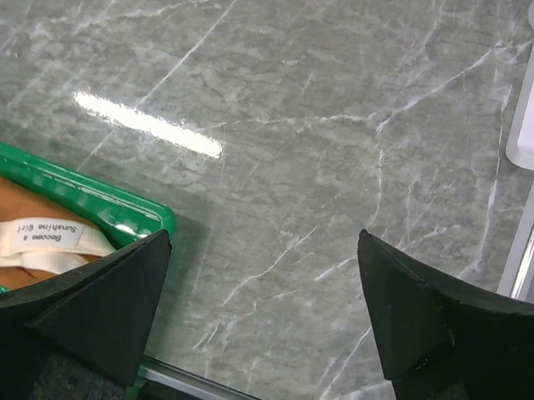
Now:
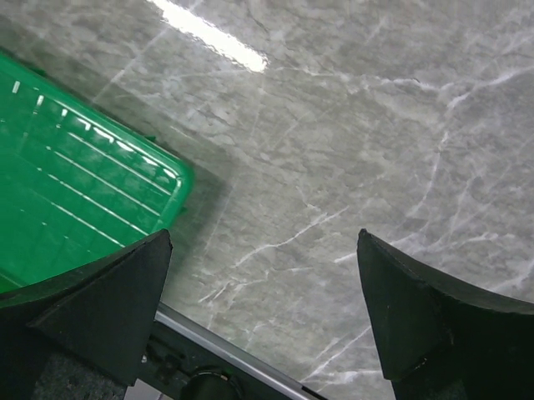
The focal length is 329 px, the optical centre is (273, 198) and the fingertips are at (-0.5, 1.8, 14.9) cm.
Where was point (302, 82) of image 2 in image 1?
[256, 130]
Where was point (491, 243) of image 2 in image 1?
[443, 236]
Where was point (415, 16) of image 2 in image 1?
[335, 69]
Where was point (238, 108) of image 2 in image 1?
[206, 159]
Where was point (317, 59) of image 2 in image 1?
[265, 110]
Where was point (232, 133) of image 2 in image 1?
[204, 181]
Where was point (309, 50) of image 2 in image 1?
[257, 104]
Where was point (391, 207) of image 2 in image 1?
[353, 221]
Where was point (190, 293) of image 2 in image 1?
[183, 342]
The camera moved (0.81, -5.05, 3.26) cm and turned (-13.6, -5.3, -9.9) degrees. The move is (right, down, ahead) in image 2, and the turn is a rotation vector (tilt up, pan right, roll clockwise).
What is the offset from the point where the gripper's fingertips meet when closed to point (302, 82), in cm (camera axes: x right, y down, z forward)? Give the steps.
In image 1: (256, 130)
Lens distortion: small
Corrected for the turn = (256, 130) rotated by (13.6, 5.3, 9.9) degrees = (306, 43)
Shift in y = 43 - 82 = -39 px
Pixels from centre = 43 - 198 = -155 px
Depth = (focal length * move down - pixels from centre * move ahead) / shift = (329 * (-5.05) - (-155) * 3.26) / (-39) = (-1661.45 - (-505.3)) / (-39) = -1156.15 / (-39) = 29.6 cm
Right of the camera = (x - centre x) * depth / focal length = (302 - 273) * 29.6 / 329 = 2.6 cm
Down from the camera = (y - centre y) * depth / focal length = (82 - 198) * 29.6 / 329 = -10.4 cm
Offset = (right, down, depth) - fingertips = (2.6, -10.4, 29.6) - (-0.5, 1.8, 14.9) = (3.1, -12.2, 14.7) cm
Between the fingers? no
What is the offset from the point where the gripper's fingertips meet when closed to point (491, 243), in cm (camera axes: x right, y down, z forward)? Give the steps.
In image 1: (443, 236)
Lens distortion: small
Corrected for the turn = (443, 236) rotated by (13.6, 5.3, 9.9) degrees = (479, 191)
Shift in y = 191 - 243 = -52 px
Pixels from centre = 191 - 198 = -7 px
Depth = (focal length * move down - pixels from centre * move ahead) / shift = (329 * (-5.05) - (-7) * 3.26) / (-52) = (-1661.45 - (-22.82)) / (-52) = -1638.63 / (-52) = 31.5 cm
Right of the camera ≈ 21.1 cm
Down from the camera ≈ 4.4 cm
Offset = (right, down, depth) - fingertips = (21.1, 4.4, 31.5) - (-0.5, 1.8, 14.9) = (21.6, 2.6, 16.6) cm
Between the fingers? no
